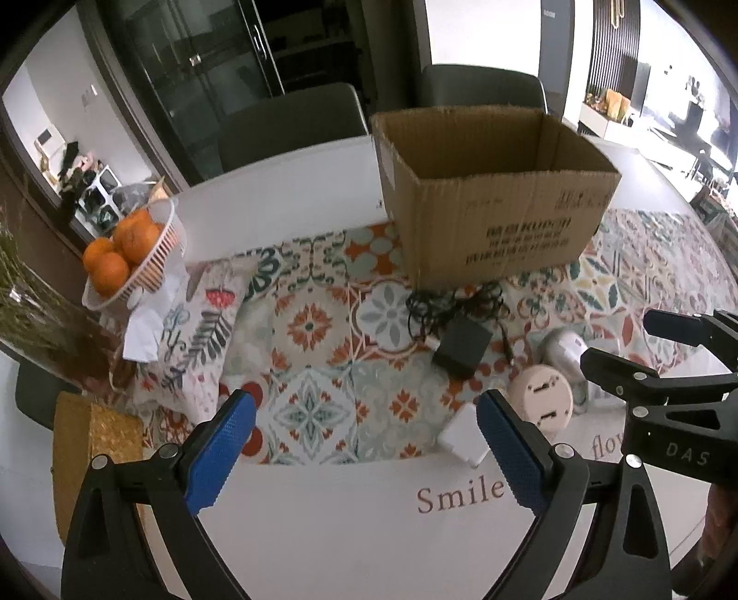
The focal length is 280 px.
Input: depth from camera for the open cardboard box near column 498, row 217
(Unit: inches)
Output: 8.2 inches
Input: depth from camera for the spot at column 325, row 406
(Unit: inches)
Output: 10.6 inches
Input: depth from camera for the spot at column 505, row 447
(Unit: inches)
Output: 3.3 inches
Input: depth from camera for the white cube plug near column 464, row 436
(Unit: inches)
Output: 8.2 inches
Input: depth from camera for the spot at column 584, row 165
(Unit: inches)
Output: 8.6 inches
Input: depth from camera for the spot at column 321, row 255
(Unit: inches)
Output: 14.4 inches
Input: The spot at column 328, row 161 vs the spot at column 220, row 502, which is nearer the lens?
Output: The spot at column 220, row 502
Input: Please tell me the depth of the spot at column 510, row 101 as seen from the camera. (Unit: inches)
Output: 21.8 inches
